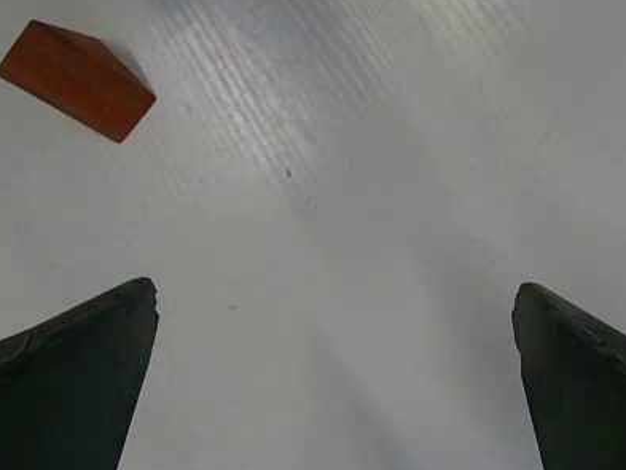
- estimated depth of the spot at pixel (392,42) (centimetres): 26
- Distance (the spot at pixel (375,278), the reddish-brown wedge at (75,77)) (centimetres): 15
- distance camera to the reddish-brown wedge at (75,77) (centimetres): 27
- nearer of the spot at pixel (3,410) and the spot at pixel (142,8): spot at pixel (3,410)
